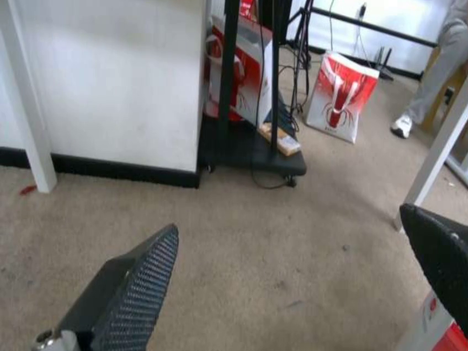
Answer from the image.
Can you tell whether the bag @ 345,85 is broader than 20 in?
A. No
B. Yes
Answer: A
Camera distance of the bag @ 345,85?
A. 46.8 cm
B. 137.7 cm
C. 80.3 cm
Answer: B
